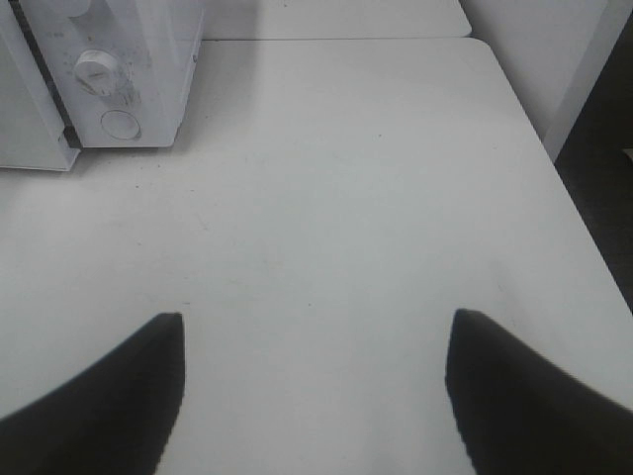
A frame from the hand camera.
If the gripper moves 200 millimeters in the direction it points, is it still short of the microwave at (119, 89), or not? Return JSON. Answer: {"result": true}
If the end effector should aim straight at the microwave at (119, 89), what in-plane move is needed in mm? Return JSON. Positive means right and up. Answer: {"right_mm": -175, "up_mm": 19}
